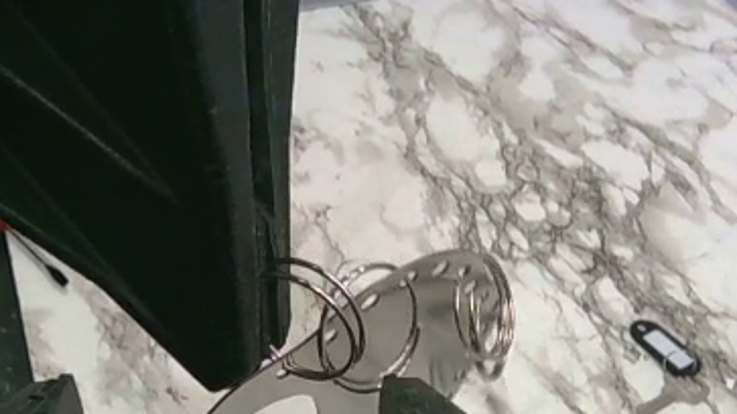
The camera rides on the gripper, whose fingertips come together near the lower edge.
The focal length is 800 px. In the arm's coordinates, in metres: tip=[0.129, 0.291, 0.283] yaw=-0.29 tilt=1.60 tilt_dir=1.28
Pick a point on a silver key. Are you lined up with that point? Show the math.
Silver key: pixel (677, 390)
Spot straight below the gripper: (230, 398)
Gap right in the image ≈ 0.268 m
Gap up in the image ≈ 0.186 m
Image right, in the arm's axes = (cos(yaw), sin(yaw)) = (cos(-0.29), sin(-0.29)) = (0.958, -0.286)
Image up, in the arm's axes = (-sin(yaw), cos(yaw)) = (0.286, 0.958)
Move = gap right × image right + gap up × image up = 0.268 × (0.958, -0.286) + 0.186 × (0.286, 0.958) = (0.310, 0.102) m
Goal = tip + move = (0.129, 0.291) + (0.310, 0.102) = (0.439, 0.393) m
Length of the move = √(0.310² + 0.102²) = 0.326 m
Lined up (within 0.02 m)? 0.326 ≥ 0.02, so no
